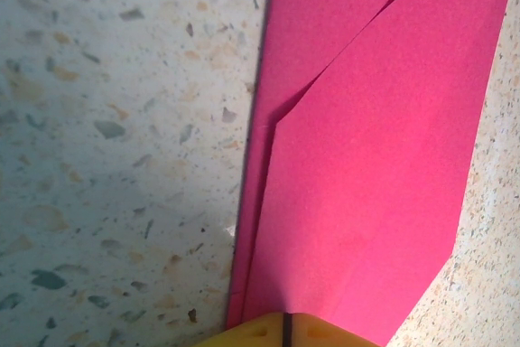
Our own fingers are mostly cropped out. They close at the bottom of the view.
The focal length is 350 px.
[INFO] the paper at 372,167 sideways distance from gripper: Right: 2.3 cm
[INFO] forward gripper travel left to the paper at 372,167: 2.2 cm
